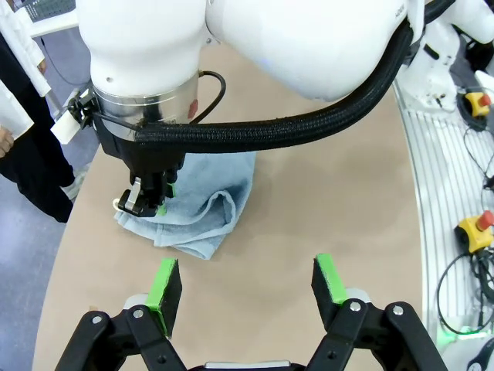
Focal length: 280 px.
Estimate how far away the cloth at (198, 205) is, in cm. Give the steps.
True size ~ 20.4 cm
Opposite edges: (154, 243), (254, 159)
Apparent size = sqrt((254 - 154)**2 + (243 - 159)**2) = 131 px
Depth = focal length * true size / apparent size = 280 * 20.4 / 131 = 43.6 cm
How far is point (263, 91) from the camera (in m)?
0.55
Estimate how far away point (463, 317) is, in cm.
44.6
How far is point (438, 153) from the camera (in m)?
0.66
